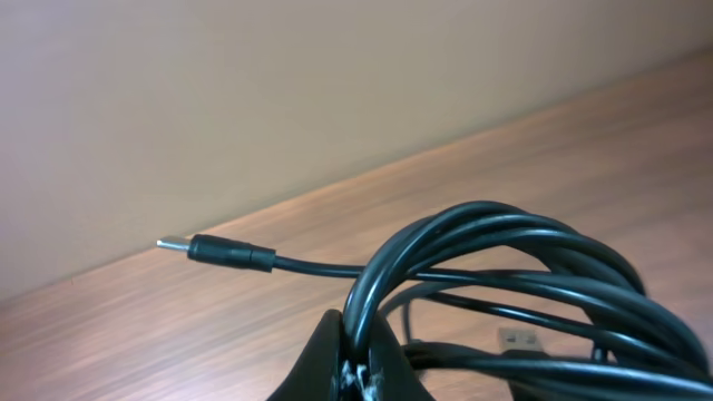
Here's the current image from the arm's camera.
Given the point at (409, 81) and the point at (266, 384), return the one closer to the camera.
point at (266, 384)

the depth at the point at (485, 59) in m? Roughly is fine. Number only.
0.58

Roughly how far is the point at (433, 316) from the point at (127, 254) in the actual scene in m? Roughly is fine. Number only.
0.55

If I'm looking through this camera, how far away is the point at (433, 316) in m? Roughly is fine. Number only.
0.41

